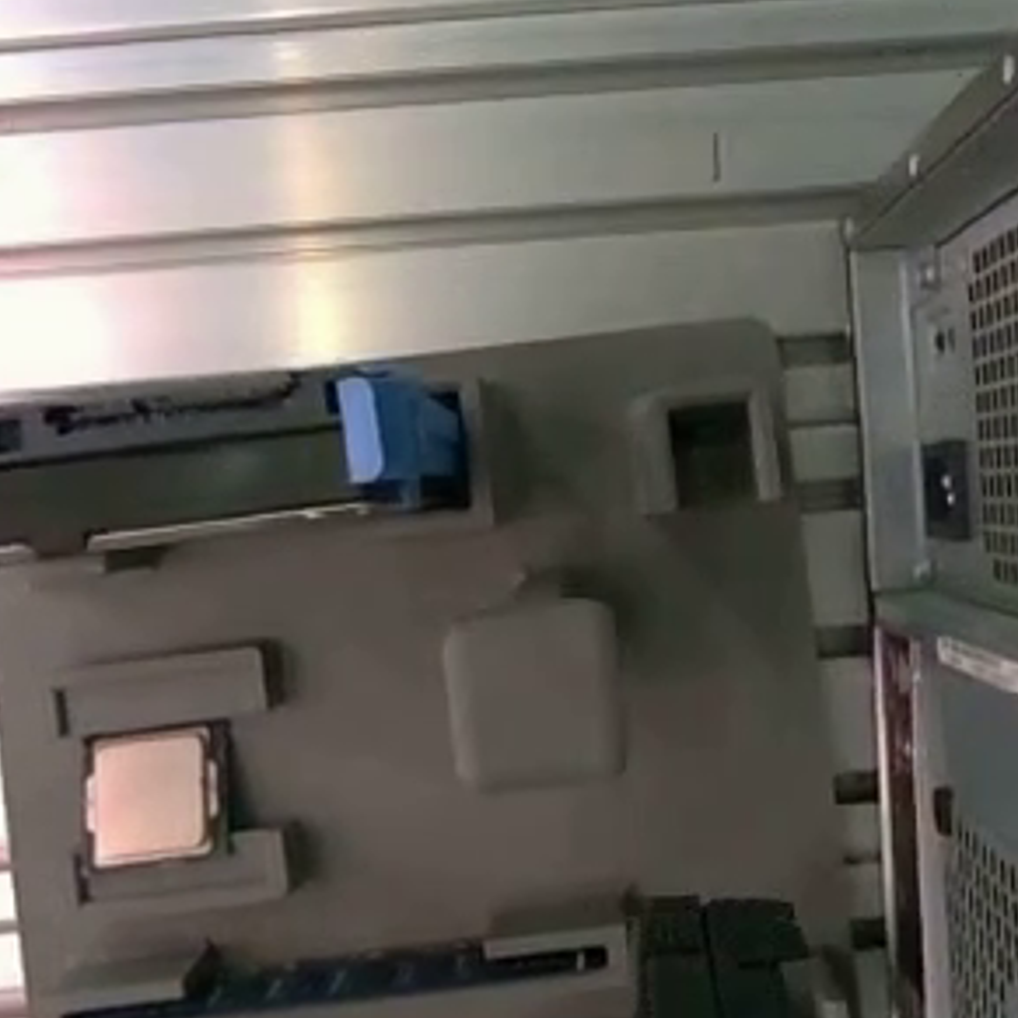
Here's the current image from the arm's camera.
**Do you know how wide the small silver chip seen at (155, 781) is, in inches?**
1.3

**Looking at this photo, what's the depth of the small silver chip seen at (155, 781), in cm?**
35.6

